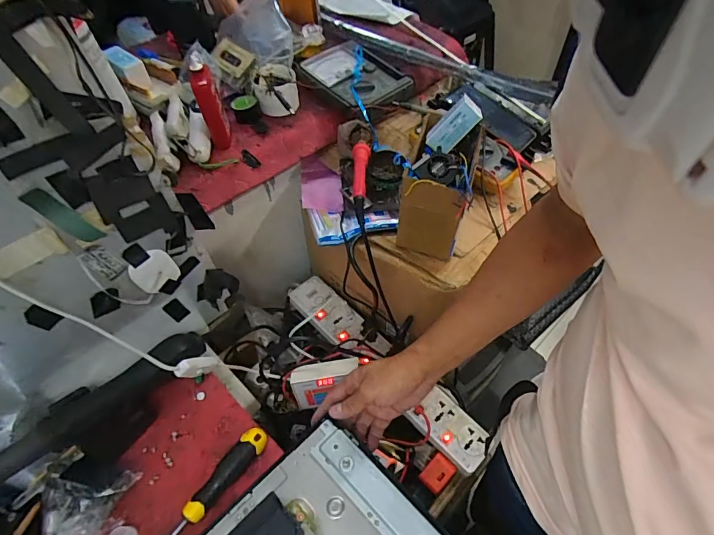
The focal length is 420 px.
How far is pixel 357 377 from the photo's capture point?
483 mm

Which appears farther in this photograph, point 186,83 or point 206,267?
point 186,83

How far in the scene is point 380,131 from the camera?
28.88 inches

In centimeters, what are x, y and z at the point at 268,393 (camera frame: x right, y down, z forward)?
(-13.2, 19.2, 66.1)

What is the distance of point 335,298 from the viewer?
0.720m

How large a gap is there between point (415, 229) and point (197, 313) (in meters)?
0.292

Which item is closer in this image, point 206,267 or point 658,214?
point 658,214

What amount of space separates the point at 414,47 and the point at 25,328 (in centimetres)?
72.1

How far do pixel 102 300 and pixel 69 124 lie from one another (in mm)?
168

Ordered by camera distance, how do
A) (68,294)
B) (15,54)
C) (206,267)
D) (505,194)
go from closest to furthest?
(15,54), (68,294), (206,267), (505,194)

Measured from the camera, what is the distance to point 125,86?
2.169ft

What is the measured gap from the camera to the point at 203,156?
2.013 ft

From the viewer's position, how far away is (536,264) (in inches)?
16.41

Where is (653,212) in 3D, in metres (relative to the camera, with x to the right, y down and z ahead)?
(0.145, -0.027, 0.194)

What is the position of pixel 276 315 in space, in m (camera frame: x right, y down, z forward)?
(-0.131, 0.079, 0.719)

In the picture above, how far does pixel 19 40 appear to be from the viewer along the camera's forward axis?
30.5 cm

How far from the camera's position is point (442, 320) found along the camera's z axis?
0.453 m

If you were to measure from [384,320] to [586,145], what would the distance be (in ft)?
1.569

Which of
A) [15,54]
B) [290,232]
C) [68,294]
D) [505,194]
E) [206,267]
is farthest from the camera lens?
[290,232]

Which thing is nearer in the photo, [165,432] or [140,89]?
[165,432]

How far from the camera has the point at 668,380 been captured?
219 millimetres

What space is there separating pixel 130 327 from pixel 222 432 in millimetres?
158

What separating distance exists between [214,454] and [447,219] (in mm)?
385
